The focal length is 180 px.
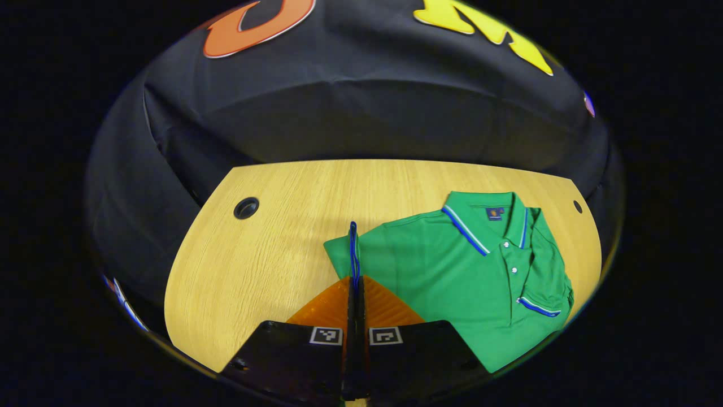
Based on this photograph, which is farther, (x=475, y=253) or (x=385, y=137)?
(x=385, y=137)

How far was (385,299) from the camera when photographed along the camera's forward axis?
0.340ft

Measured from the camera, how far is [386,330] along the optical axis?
0.208ft

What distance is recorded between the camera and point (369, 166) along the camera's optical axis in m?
0.338

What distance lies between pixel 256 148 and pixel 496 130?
1.695 ft

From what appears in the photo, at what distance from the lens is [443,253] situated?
0.677 feet

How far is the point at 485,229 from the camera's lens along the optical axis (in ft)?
0.705

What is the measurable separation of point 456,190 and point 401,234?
0.145 m

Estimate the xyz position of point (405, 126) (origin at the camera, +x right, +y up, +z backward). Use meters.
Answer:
(0.083, 0.167, -0.290)

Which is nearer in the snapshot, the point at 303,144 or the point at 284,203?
the point at 284,203

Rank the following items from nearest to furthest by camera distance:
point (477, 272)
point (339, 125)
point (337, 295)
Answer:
point (337, 295) < point (477, 272) < point (339, 125)

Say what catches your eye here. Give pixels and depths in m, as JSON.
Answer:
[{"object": "wooden table", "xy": [265, 254], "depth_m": 0.214}, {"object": "green polo shirt", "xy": [452, 277], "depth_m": 0.182}]

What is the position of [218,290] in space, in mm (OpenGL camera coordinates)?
(-197, -131, -168)

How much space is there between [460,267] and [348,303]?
0.161 m

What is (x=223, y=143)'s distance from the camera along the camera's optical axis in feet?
1.022

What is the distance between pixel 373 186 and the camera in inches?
11.77

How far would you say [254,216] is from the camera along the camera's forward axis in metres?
0.262

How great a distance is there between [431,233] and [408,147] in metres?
0.200
